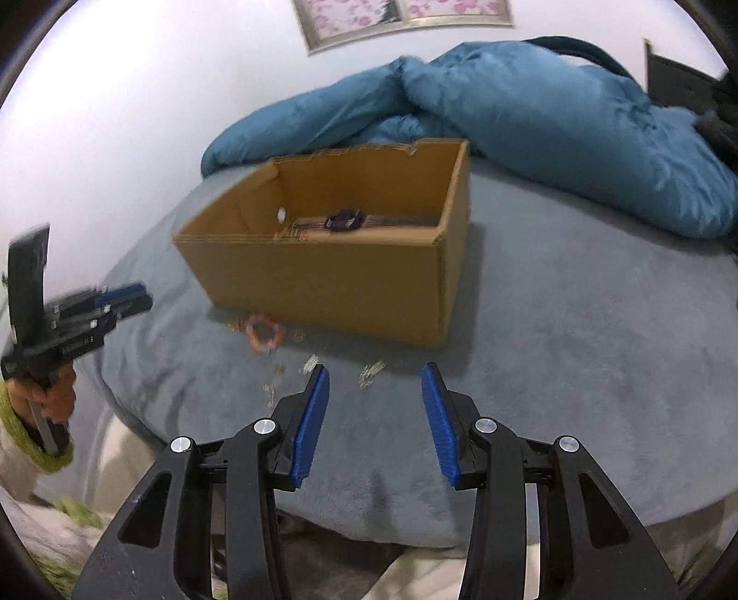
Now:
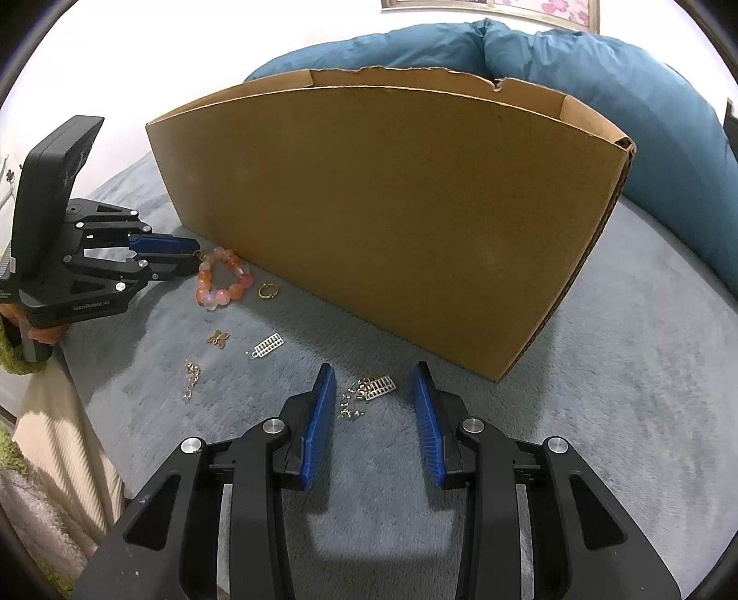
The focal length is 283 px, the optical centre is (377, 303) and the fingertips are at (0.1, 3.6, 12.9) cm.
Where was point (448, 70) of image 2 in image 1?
[374, 146]
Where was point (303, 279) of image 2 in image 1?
[318, 322]
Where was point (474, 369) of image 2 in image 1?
[430, 345]
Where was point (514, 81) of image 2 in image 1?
[423, 143]
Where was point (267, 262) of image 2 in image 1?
[291, 316]
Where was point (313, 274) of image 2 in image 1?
[324, 318]
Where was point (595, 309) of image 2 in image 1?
[509, 290]
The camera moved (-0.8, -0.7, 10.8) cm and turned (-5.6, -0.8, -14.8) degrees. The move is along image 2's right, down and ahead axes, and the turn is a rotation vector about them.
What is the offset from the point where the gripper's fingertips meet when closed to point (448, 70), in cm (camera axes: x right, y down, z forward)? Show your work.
Same point in image 1: (374, 146)
Lens distortion: too large to triangulate
Estimated depth ≈ 19.1 cm
Right of the camera ≈ 6.6 cm
Down from the camera ≈ -21.7 cm
From the fingertips = (right, down, depth) - fingertips = (6.6, -21.7, 19.1) - (0.1, 3.6, 12.9) = (6.5, -25.3, 6.2) cm
Between the fingers? no
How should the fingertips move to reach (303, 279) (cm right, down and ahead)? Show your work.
Same point in image 1: (318, 322)
Lens distortion: too large to triangulate
Estimated depth ≈ 14.7 cm
Right of the camera = (x - centre x) × depth / focal length = (303 - 377) × 14.7 / 283 = -3.8 cm
Down from the camera = (y - centre y) × depth / focal length = (279 - 303) × 14.7 / 283 = -1.2 cm
From the fingertips = (right, down, depth) - fingertips = (-3.8, -1.2, 14.7) - (0.1, 3.6, 12.9) = (-3.9, -4.8, 1.8) cm
Between the fingers? no
